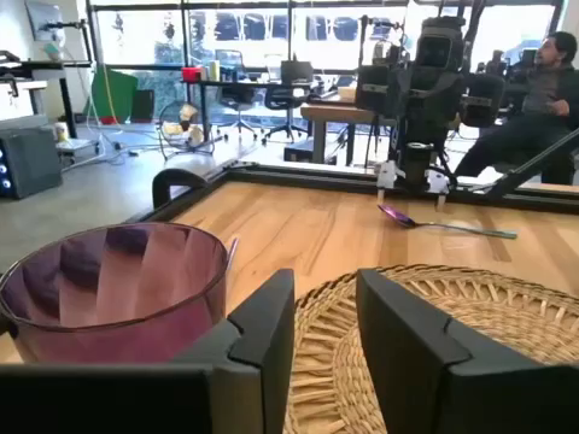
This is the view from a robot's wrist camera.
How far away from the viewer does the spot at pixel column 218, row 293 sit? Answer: 16.3 centimeters
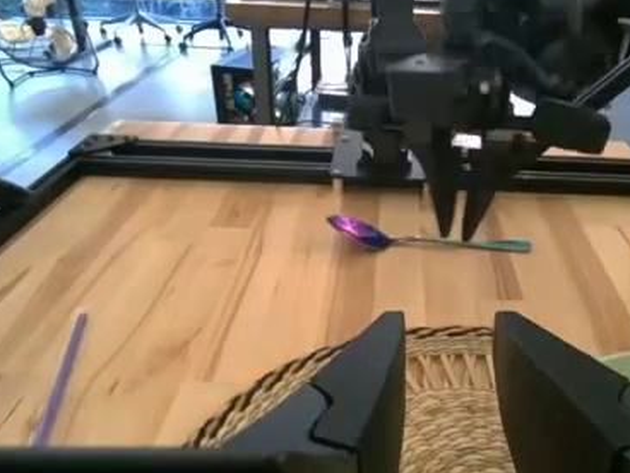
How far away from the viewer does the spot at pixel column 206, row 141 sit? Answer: 80.2 centimeters
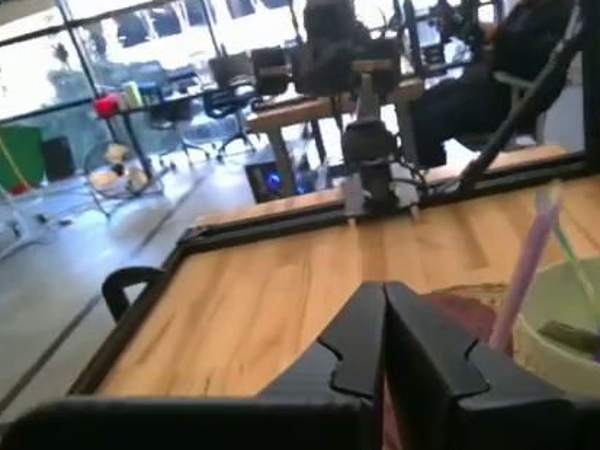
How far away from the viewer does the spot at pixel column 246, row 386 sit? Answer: 51.6 centimeters
